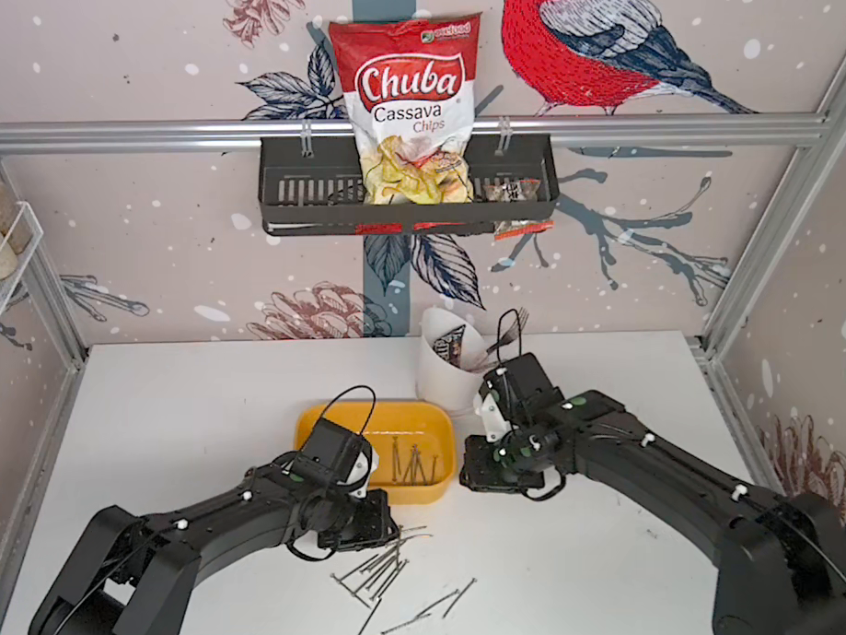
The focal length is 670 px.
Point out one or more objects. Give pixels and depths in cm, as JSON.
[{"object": "metal fork in cup", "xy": [514, 329], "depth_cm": 107.7}, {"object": "steel nail long diagonal", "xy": [420, 614], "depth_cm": 91.2}, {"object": "red Chuba chips bag", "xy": [409, 82], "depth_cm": 81.4}]
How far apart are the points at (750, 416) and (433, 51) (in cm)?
83.5
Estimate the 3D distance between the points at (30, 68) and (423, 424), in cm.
75.2
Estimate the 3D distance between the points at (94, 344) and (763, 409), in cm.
120.9
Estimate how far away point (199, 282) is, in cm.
118.9
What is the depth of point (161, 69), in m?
0.92
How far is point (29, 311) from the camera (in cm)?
114.9
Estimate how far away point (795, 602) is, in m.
0.49
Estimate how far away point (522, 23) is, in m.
0.88
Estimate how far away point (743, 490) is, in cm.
52.7
